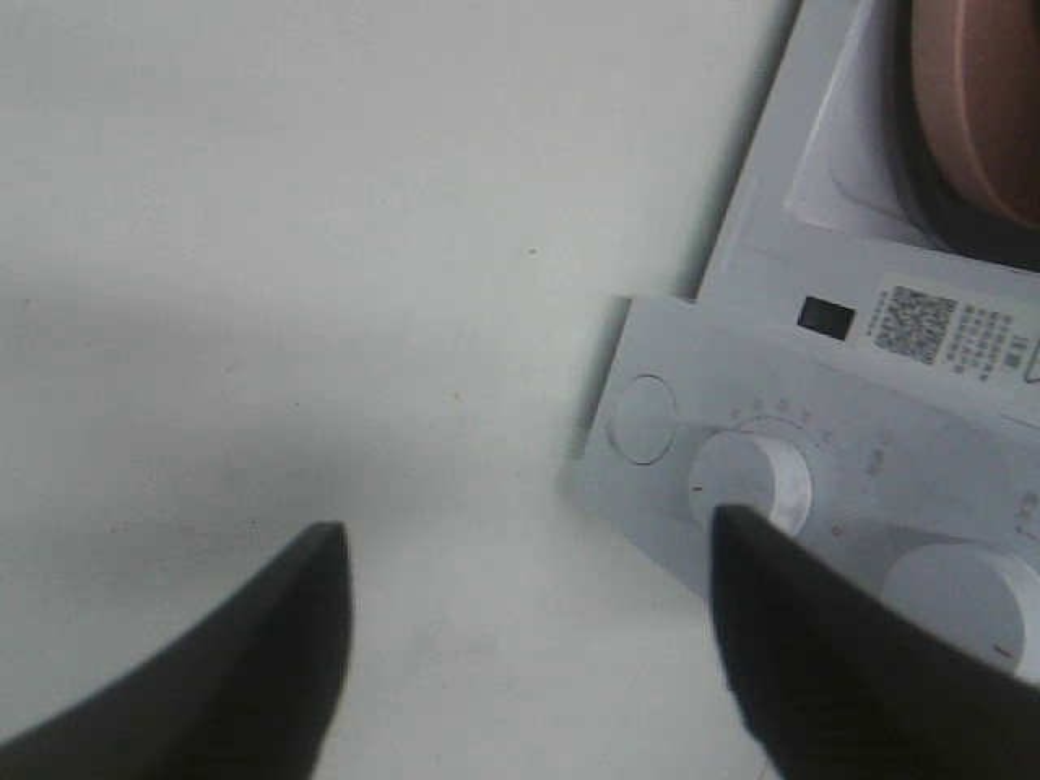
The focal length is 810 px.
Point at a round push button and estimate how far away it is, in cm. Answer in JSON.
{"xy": [644, 418], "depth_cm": 31.9}
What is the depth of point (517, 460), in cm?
35.4
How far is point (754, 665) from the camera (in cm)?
7.9
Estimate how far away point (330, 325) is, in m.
0.291
